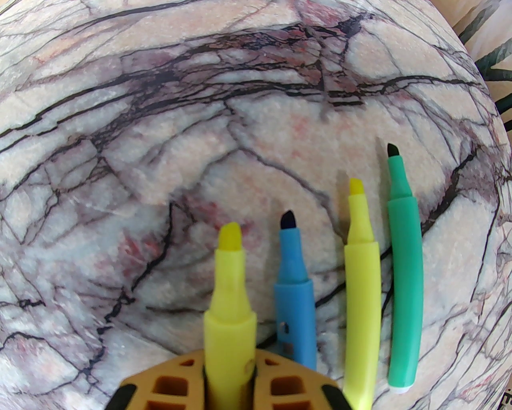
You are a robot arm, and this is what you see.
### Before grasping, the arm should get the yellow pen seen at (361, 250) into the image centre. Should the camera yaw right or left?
right

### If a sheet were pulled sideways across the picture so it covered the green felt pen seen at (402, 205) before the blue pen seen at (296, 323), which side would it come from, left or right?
right

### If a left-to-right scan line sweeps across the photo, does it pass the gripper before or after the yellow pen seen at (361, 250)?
before

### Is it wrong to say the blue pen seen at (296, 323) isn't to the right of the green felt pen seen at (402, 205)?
no

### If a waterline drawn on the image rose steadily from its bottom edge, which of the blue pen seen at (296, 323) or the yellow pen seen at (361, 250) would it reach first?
the blue pen

